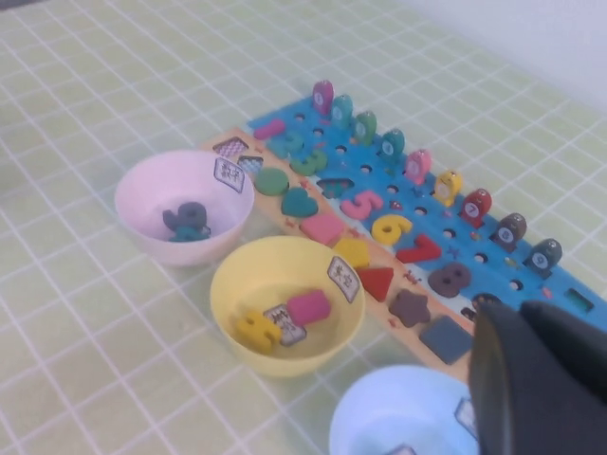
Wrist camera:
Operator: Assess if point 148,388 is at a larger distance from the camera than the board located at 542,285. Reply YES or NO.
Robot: NO
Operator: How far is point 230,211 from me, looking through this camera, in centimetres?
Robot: About 53.4 cm
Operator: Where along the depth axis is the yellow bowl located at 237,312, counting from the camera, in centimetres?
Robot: About 47.4 cm
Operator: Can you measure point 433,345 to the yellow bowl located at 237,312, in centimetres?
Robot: About 16.1 cm
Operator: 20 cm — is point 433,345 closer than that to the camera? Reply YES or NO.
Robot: NO
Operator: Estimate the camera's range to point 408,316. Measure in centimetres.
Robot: About 48.0 cm
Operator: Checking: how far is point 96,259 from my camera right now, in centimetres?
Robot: About 50.7 cm
